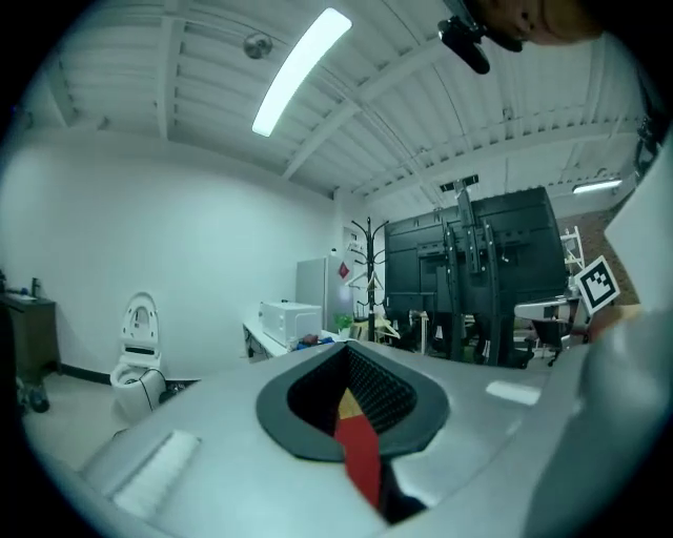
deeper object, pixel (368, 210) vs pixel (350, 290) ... pixel (368, 210)
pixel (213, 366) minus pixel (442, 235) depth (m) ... 0.25
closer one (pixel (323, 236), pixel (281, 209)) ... pixel (281, 209)
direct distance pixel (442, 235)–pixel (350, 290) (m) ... 1.18
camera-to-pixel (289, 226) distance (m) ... 1.97
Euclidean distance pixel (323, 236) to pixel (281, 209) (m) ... 0.73
